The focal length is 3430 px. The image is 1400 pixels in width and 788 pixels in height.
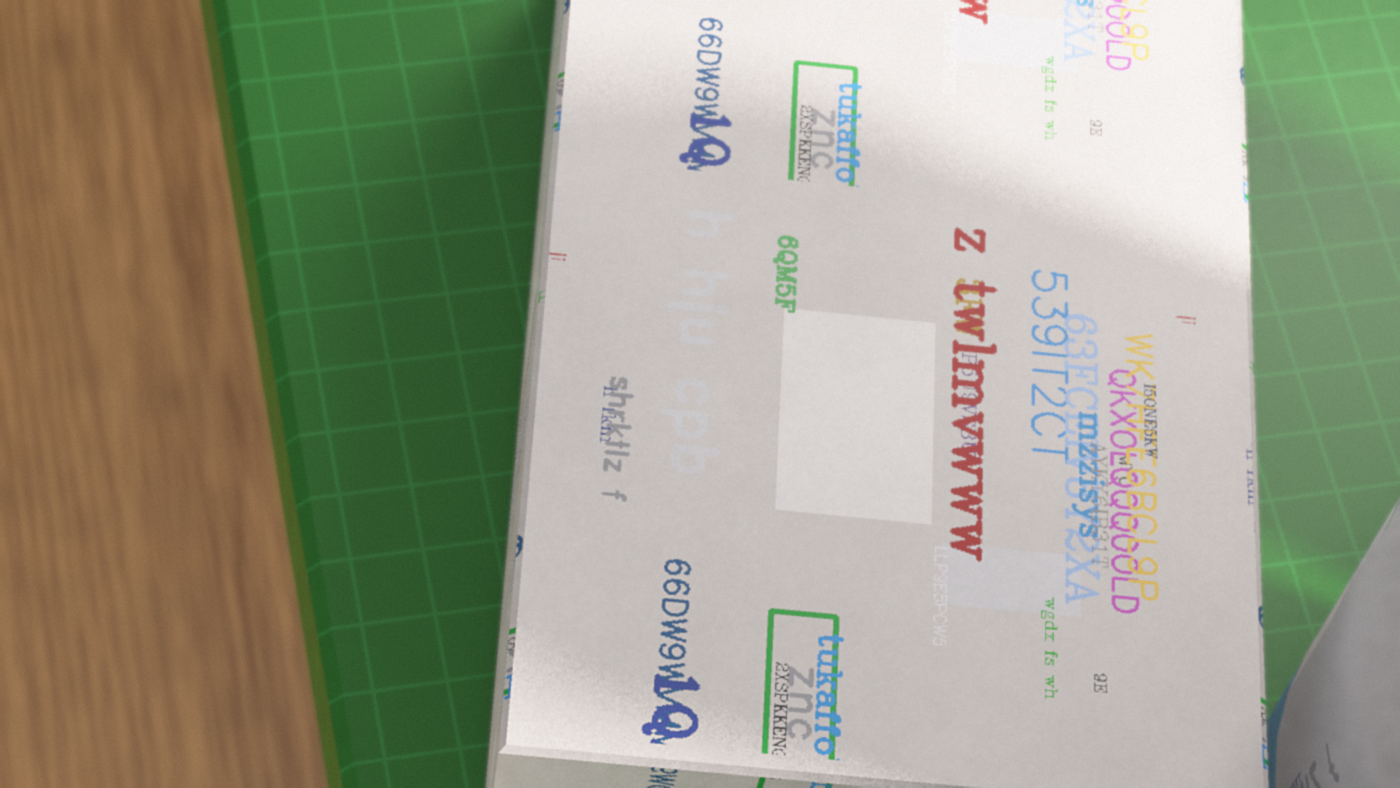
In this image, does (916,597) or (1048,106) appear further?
(1048,106)

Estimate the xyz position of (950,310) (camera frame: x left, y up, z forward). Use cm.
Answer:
(-3.1, 1.0, 43.0)

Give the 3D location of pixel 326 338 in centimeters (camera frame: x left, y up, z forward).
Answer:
(5.4, 0.8, 49.6)

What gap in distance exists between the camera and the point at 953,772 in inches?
15.67

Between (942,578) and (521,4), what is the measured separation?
0.510ft

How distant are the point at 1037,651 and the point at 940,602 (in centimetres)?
1.3

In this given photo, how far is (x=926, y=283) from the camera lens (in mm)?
431

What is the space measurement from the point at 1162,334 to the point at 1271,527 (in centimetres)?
7.5

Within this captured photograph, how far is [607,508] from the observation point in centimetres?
41.0

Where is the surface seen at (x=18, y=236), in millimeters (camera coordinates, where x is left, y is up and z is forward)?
(314, 73, 1578)

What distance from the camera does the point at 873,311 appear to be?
42.8cm

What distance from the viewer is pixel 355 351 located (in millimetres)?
496

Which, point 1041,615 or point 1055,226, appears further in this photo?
point 1055,226

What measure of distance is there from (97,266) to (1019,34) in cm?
116.6

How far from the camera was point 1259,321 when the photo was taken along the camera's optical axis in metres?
0.515

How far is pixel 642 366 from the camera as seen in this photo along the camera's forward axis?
42.1 centimetres

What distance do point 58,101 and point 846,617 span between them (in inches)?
49.71

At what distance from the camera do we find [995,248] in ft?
1.427

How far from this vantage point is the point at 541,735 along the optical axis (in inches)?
15.54

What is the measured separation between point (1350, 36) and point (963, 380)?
0.488 ft

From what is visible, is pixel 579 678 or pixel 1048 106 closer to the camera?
pixel 579 678
